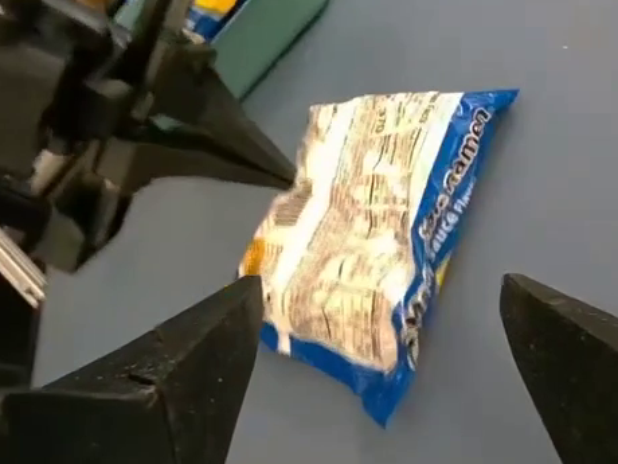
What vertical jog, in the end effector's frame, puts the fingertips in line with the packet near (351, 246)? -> Down: 0.8 inches
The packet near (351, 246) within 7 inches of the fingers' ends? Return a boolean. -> True
